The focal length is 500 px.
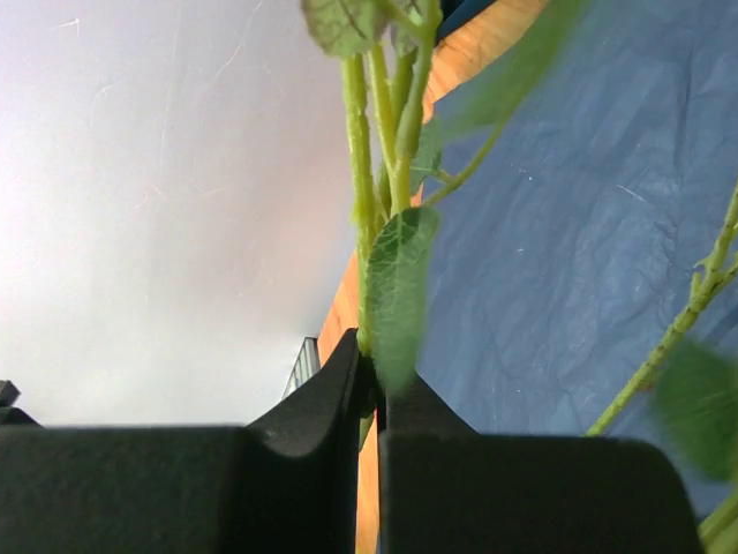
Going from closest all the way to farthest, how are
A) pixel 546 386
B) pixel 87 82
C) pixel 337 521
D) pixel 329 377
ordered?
pixel 337 521 → pixel 329 377 → pixel 546 386 → pixel 87 82

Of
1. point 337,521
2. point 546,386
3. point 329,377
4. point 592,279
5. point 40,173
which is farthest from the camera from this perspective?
point 40,173

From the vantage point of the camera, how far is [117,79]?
490 millimetres

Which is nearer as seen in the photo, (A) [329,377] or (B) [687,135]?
(A) [329,377]

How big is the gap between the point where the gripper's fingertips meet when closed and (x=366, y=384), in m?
0.04

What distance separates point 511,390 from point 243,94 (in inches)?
15.86

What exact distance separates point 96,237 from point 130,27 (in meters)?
0.25

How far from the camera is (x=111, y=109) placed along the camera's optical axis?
1.663 ft

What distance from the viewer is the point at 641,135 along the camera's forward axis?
23.4 centimetres

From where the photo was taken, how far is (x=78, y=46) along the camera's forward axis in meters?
0.47

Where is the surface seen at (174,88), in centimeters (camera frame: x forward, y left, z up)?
(50.4, 19.4, 18.9)

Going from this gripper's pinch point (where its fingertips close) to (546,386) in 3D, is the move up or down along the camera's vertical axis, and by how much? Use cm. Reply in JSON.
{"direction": "down", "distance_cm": 4.3}

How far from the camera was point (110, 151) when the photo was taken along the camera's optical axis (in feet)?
1.75

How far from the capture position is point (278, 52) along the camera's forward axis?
0.50 m

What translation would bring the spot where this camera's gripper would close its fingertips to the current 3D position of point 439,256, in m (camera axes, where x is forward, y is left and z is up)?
(0.264, -0.058, 0.035)

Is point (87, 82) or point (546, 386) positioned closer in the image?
point (546, 386)

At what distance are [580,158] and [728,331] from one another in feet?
0.41

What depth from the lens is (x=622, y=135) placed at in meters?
0.24

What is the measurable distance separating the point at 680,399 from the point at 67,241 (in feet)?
2.06

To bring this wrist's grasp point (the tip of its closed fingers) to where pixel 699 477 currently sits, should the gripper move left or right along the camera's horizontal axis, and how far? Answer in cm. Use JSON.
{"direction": "right", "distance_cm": 12.6}

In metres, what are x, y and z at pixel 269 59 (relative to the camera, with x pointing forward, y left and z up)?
(0.501, 0.099, 0.218)

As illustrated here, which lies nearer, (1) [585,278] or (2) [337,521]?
(2) [337,521]

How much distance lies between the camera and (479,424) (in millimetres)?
326

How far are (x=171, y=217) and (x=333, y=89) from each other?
9.64 inches

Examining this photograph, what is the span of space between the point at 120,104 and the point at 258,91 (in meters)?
0.14

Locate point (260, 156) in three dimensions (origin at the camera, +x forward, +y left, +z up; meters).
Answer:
(0.566, 0.122, 0.136)

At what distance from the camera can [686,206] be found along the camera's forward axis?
206mm
